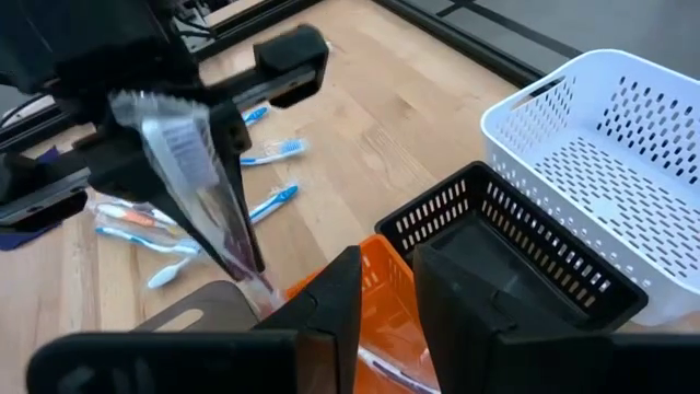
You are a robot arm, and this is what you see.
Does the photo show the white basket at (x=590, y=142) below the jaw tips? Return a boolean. False.
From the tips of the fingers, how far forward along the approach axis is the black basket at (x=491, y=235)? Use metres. About 0.189 m, forward only.
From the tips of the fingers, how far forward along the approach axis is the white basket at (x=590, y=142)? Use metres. About 0.249 m, forward only.
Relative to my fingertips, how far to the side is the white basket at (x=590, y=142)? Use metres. For the white basket at (x=590, y=142): 0.226 m right.
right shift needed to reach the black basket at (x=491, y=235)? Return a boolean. true
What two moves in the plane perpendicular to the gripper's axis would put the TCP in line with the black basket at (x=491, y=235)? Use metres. Shift 0.115 m right and 0.087 m down.
